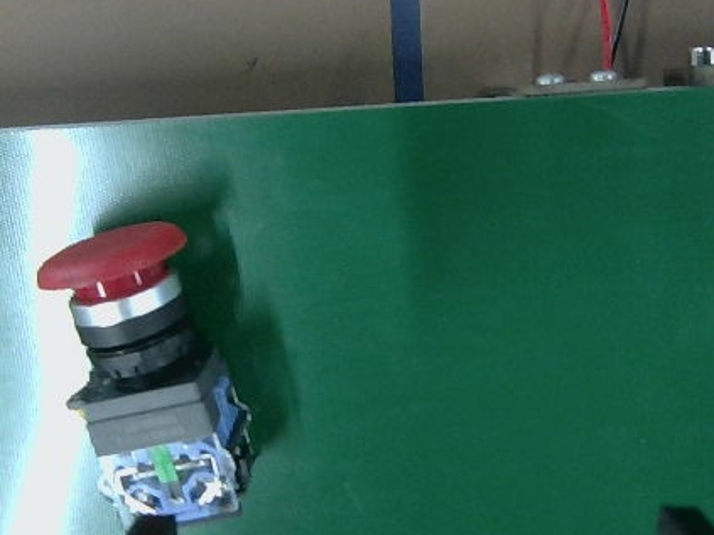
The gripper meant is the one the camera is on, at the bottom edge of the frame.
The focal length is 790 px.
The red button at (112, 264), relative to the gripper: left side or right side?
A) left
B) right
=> A
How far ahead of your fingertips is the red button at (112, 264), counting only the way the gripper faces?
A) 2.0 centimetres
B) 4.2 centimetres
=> B
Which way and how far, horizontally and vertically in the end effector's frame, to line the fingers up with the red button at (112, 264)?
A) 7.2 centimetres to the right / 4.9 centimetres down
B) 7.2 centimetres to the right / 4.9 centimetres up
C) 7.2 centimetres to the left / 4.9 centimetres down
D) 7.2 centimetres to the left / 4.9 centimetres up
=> D
